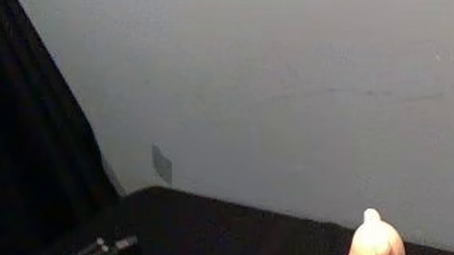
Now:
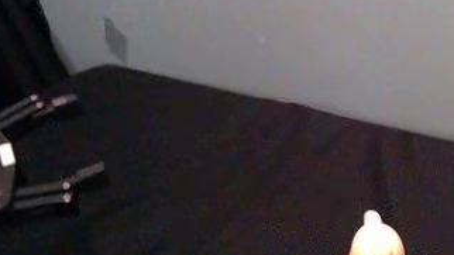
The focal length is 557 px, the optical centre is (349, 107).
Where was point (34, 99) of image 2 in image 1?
[100, 243]
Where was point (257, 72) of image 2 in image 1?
[292, 194]
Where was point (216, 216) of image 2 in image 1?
out of view
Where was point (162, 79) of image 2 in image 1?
[206, 200]
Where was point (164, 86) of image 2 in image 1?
[207, 207]
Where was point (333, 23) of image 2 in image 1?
[359, 152]
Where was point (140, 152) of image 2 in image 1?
out of view
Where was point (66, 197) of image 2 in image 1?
out of view
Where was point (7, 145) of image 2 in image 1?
out of view
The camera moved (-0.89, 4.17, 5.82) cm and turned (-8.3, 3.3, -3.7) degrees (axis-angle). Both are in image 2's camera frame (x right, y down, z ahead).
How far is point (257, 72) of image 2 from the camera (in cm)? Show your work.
In image 1: (292, 194)
Lens distortion: small
With the camera's turn undone = (292, 194) rotated by (8.3, -3.3, 3.7) degrees = (257, 108)
Parallax in y = 108 - 72 = 36 px
Pixels from centre = 108 - 107 = 1 px
Depth = (focal length * move down - pixels from centre * move ahead) / parallax = (557 * 4.17 - 1 * 5.82) / 36 = (2322.69 - 5.82) / 36 = 2316.87 / 36 = 64.4 cm
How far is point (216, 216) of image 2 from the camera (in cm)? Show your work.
In image 1: out of view, so can't triangulate
Estimated depth ~ 48.8 cm
